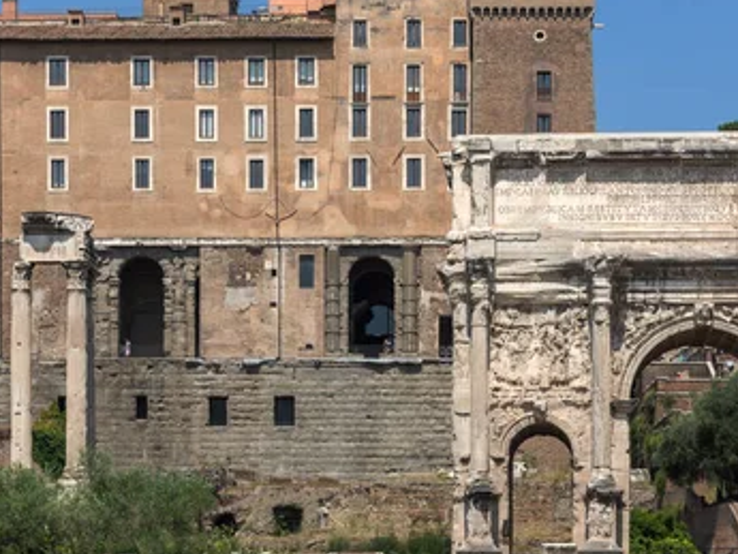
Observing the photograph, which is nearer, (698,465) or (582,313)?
(582,313)

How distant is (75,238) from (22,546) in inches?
788

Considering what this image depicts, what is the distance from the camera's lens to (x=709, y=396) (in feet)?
256

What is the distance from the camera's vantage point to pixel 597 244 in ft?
189

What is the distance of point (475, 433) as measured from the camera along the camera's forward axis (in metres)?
57.2

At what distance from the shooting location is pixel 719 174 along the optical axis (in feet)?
191

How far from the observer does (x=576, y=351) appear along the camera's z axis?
189 feet

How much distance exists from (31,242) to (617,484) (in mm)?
17206

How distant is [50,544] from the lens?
47.7 metres

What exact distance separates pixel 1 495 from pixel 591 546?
501 inches

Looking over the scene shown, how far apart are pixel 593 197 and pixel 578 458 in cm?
536

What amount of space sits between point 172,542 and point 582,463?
12036 mm

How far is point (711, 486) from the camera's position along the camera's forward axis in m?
78.8

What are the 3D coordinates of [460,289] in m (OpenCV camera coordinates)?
(1.87, 0.26, 57.59)

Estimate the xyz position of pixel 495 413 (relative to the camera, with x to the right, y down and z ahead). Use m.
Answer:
(2.56, 2.78, 57.49)

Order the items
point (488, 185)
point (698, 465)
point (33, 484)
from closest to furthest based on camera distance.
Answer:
point (33, 484) → point (488, 185) → point (698, 465)

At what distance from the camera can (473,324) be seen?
5733cm

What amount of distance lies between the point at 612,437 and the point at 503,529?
301 cm

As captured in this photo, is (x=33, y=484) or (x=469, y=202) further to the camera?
(x=469, y=202)

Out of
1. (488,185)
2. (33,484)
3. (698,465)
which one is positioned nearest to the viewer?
(33,484)

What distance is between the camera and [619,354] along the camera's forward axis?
57.5m

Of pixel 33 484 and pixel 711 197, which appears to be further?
pixel 711 197

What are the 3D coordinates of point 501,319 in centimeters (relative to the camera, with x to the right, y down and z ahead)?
(269, 87, 5758)
